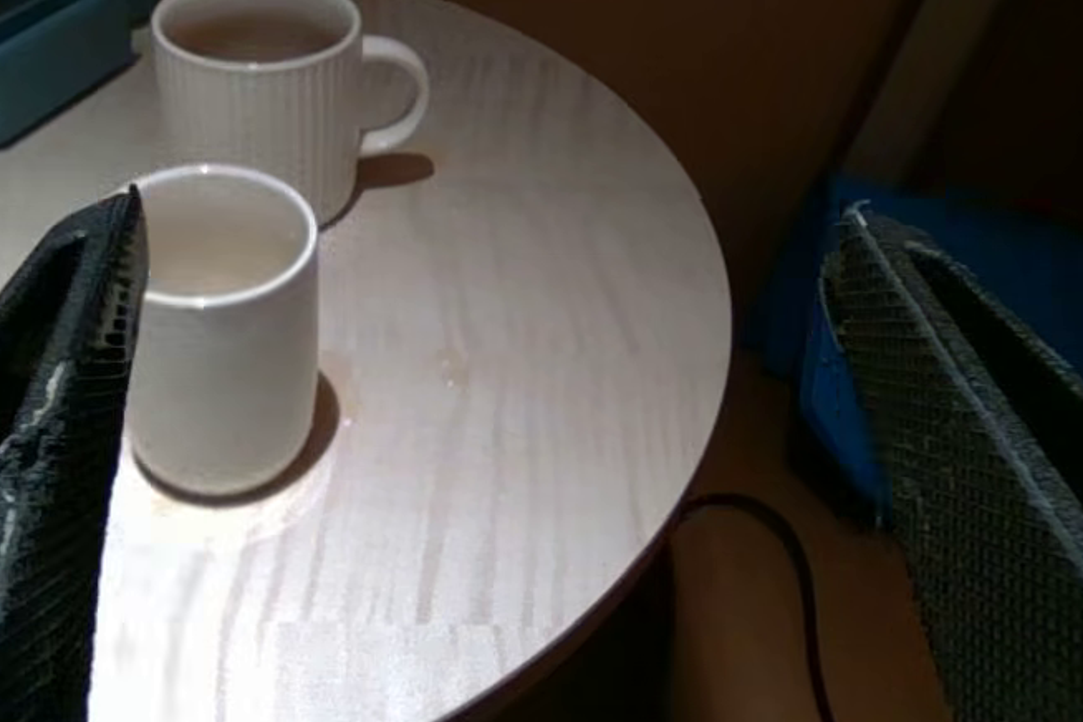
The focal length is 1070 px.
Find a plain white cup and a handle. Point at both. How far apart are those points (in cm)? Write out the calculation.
Plain white cup: pixel (227, 333), depth ~ 32.3 cm
Handle: pixel (389, 52), depth ~ 49.8 cm
Offset in the image plane ~ 12.8 cm
Depth offset = 49.8 - 32.3 = 17.5 cm
Distance = sqrt(offset in the image plane**2 + depth offset**2) = sqrt(12.8**2 + 17.5**2) = 21.7 cm
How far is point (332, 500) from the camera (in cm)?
39.0
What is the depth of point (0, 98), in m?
0.54
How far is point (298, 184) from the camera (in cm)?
48.6
